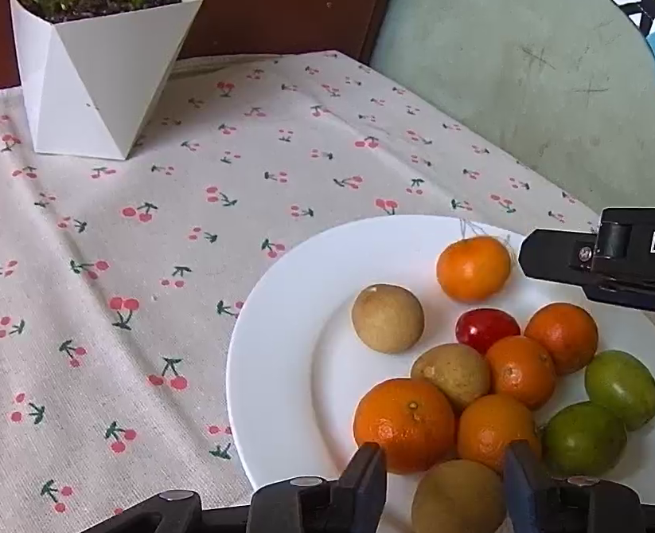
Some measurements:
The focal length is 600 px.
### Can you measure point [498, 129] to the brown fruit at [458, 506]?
34.8 cm

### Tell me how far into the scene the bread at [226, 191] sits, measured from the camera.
no bread in this image

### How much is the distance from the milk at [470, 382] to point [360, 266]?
milk not found

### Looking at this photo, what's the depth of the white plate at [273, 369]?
20.4 cm

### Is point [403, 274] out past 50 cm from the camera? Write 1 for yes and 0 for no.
0

